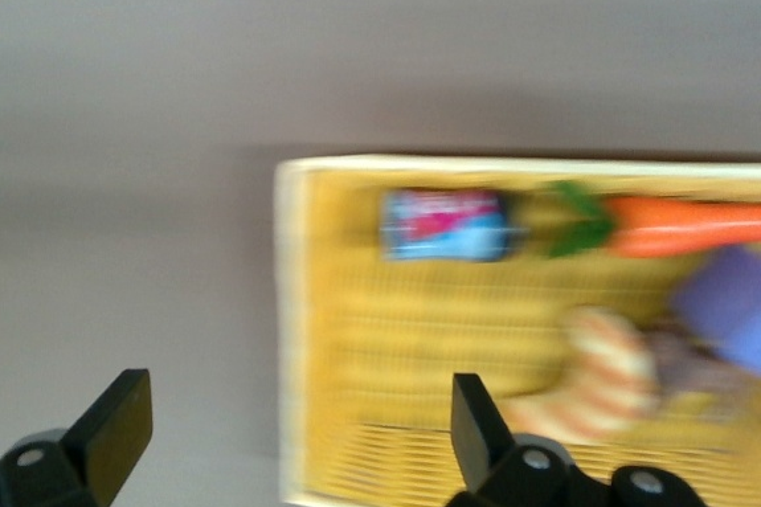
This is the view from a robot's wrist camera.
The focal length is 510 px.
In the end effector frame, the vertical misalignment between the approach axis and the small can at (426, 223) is 1.1 in up.
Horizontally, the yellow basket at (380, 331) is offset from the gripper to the right.
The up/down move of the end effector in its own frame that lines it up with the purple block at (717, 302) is 1.2 in down.
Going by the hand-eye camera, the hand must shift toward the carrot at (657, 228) up.
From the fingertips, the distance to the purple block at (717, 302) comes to 12.6 in.
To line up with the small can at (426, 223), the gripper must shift right.
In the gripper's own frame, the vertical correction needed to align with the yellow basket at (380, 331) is 2.7 in down.
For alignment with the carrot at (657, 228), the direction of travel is right.
